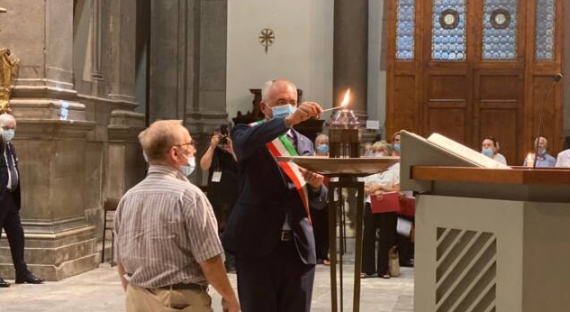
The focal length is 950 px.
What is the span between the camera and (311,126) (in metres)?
14.7

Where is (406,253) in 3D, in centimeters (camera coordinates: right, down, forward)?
(141, 114, 1102)

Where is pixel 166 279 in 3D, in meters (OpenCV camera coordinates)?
(-0.47, 0.48, 3.71)

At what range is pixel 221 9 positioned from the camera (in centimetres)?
1566

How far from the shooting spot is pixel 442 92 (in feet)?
54.4

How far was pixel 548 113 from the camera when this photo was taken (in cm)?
1613

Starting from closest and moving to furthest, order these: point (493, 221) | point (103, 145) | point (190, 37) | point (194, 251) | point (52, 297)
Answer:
point (493, 221), point (194, 251), point (52, 297), point (103, 145), point (190, 37)

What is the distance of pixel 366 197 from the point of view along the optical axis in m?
10.9

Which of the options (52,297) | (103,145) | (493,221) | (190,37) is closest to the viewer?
(493,221)

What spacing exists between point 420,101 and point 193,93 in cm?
401

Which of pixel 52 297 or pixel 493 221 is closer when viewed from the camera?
pixel 493 221

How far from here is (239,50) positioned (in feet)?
53.6

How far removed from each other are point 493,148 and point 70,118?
536 centimetres

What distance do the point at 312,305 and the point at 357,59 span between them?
27.8ft

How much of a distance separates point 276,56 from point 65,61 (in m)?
6.69

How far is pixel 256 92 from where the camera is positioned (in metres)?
15.7

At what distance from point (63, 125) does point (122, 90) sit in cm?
297

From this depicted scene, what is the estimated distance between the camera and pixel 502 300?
2429 millimetres

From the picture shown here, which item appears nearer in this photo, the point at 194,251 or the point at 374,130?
the point at 194,251

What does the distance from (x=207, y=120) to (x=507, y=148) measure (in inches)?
204

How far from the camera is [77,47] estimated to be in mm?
11221

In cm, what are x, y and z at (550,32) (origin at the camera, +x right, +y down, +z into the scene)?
(458, -212, 1634)
